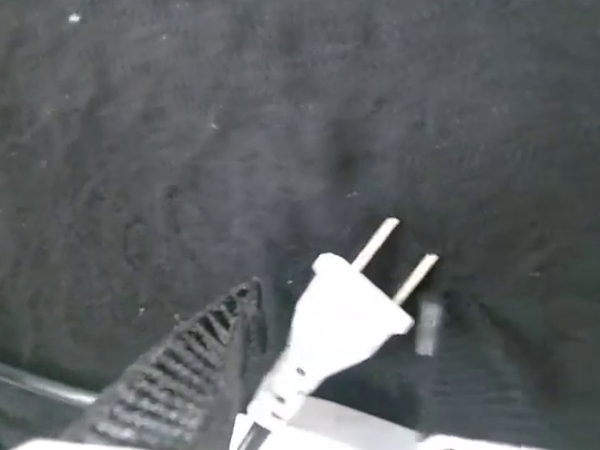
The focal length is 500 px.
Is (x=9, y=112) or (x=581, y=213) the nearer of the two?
(x=581, y=213)

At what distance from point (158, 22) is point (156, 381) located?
7.9 cm

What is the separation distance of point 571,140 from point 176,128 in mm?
86

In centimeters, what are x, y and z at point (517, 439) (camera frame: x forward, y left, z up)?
(8.2, -3.6, -3.5)

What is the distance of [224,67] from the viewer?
11.5 cm

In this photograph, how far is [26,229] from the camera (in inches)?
5.33

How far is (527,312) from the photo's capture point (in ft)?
0.361

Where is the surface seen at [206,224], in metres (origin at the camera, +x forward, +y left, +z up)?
(0.124, 0.023, 0.000)

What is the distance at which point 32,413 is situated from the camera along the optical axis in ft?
0.482

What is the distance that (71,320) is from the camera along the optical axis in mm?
138

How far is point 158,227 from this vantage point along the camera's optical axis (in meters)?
0.127

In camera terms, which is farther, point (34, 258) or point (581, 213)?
point (34, 258)

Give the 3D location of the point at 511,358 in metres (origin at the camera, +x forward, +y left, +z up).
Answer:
(0.097, -0.041, -0.026)

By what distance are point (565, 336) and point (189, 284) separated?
3.46 inches

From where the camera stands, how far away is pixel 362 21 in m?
0.107

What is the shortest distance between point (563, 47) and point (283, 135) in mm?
60

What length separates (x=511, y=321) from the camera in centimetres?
11.1

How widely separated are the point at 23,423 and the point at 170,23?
0.121 metres

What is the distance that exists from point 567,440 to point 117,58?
0.136 meters

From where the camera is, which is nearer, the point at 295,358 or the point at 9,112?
the point at 295,358

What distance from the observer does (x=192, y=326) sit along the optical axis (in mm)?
107
